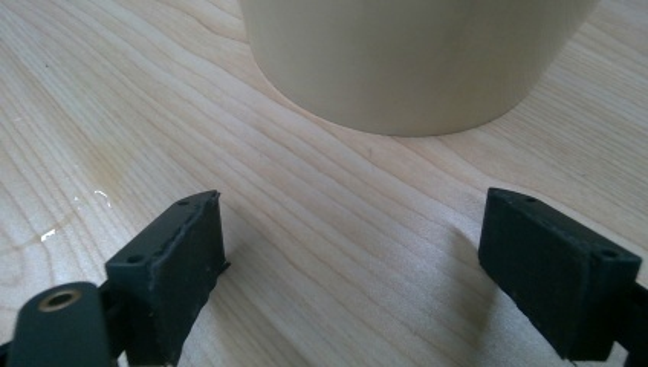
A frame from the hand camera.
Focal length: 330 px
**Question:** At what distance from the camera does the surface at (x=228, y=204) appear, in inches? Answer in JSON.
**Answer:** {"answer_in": 4.3}

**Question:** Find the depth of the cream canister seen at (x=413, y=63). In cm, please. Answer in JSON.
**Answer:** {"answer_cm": 9.5}

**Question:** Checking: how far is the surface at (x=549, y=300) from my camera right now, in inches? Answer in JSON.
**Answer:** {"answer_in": 2.8}

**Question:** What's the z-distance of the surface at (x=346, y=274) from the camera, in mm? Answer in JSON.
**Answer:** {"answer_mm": 99}

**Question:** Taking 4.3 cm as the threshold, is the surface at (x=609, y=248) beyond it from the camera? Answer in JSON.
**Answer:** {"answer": true}

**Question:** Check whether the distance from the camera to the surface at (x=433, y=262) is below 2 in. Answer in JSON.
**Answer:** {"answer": false}

